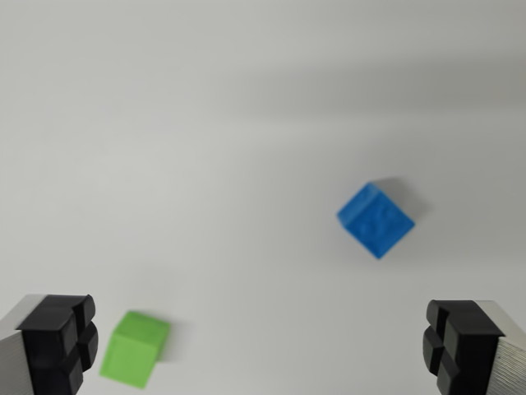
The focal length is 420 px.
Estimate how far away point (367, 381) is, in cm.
50.1
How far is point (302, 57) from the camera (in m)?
0.425
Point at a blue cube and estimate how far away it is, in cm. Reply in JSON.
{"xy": [376, 220], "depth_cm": 40.7}
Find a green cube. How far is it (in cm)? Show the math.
Position in the image: (134, 349)
Edges: (109, 339), (159, 358)
Span in pixels = √((159 - 109)² + (358 - 339)²) = 53 px
Actual span ≈ 5.5 cm
Distance = focal length · actual span / span in pixels = 420 · 5.5 / 53 = 43.6 cm
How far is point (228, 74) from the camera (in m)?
0.429
